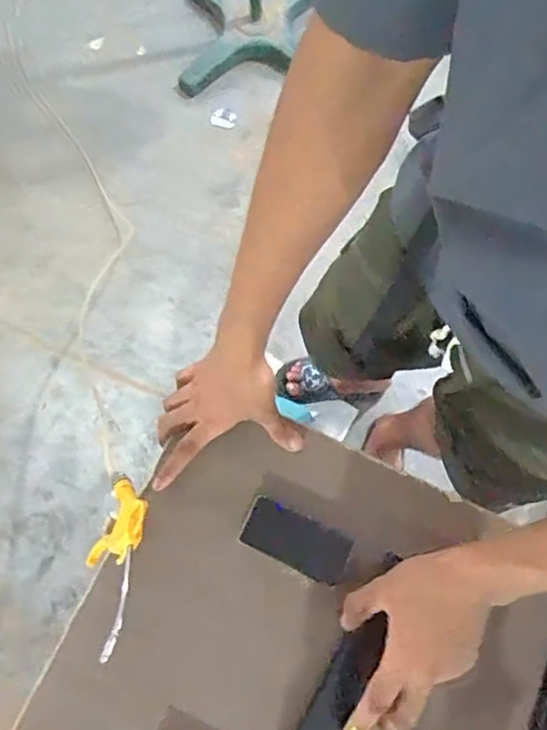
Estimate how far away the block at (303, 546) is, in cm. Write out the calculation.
Edges: (246, 518), (347, 567)
Physical size ≈ 11.4 cm
Size in pixels = sqrt((347 - 246)^2 + (567 - 518)^2) = 112 px
Focal length ≈ 580 px
Distance from the camera = focal length * physical size / size in pixels = 580 * 11.4 / 112 = 59.0 cm
